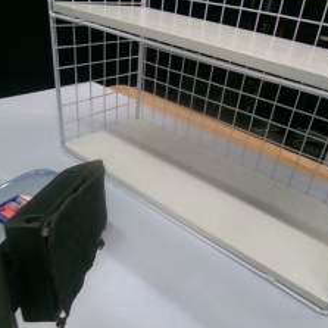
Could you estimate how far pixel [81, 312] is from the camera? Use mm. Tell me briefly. Pixel [81, 312] lies at roughly 267 millimetres from the camera.
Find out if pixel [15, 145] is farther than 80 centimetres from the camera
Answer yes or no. no
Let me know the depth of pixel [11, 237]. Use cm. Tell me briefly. The z-distance from the camera to pixel [11, 237] is 6.9 centimetres.
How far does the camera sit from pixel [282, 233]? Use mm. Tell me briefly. Along the camera's viewing axis, pixel [282, 233] is 346 millimetres out.
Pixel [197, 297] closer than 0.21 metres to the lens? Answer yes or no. no
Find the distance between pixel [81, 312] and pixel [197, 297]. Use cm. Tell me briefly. distance from pixel [81, 312] to pixel [197, 297] is roughly 10.0 centimetres
